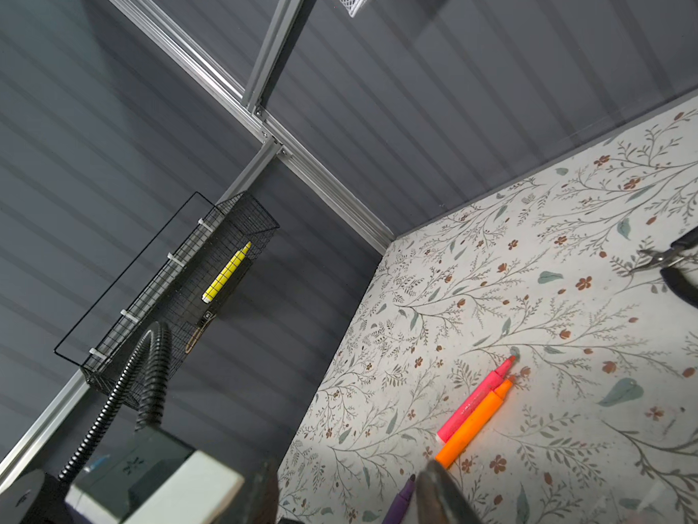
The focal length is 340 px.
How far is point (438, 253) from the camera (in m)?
0.663
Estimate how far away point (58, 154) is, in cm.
61.9
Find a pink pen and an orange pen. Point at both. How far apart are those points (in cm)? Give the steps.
Pink pen: at (497, 375), depth ≈ 37.3 cm
Orange pen: at (490, 404), depth ≈ 36.0 cm
Difference across the image ≈ 2.9 cm
Depth difference = 37.3 − 36.0 = 1.3 cm
Total distance = √(difference across the image² + depth difference²) = √(2.9² + 1.3²) = 3.2 cm
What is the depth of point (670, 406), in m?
0.251
